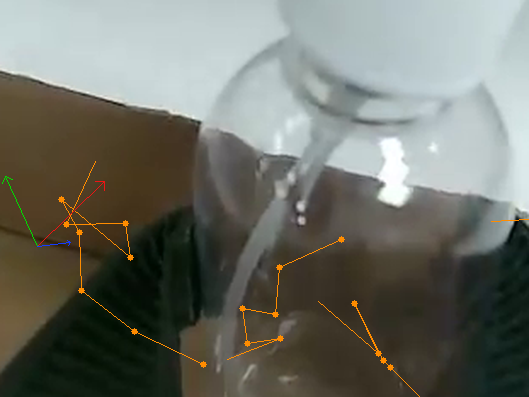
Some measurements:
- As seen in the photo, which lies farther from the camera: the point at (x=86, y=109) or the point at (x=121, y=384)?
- the point at (x=86, y=109)
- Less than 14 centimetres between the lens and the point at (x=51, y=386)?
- yes
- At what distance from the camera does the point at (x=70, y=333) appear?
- approx. 10 centimetres
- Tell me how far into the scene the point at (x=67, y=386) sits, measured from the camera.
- approx. 9 centimetres
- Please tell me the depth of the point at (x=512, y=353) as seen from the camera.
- approx. 9 centimetres
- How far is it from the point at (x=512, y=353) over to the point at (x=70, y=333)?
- approx. 5 centimetres
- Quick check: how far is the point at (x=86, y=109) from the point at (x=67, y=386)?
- approx. 10 centimetres
